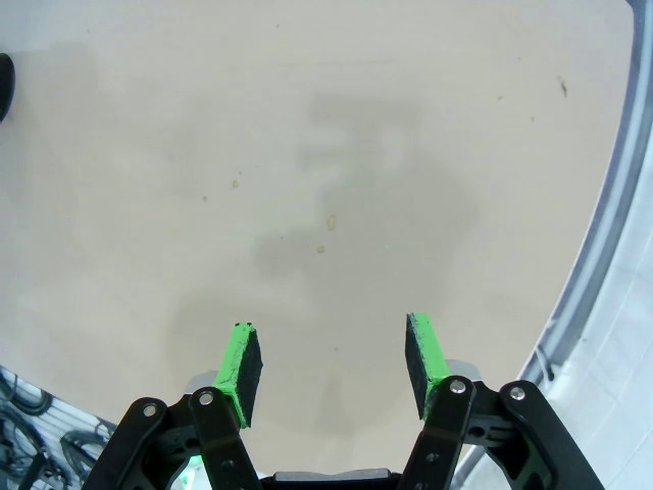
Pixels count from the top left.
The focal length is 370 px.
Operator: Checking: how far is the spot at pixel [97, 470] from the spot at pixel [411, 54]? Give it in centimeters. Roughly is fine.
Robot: 29cm
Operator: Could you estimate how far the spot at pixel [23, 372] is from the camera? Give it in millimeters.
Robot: 317mm
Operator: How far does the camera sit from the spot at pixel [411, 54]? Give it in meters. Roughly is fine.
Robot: 0.24m
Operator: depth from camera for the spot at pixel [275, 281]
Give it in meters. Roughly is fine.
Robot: 0.29m
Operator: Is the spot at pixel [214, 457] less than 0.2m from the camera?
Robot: Yes
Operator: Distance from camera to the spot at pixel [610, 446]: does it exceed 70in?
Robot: No
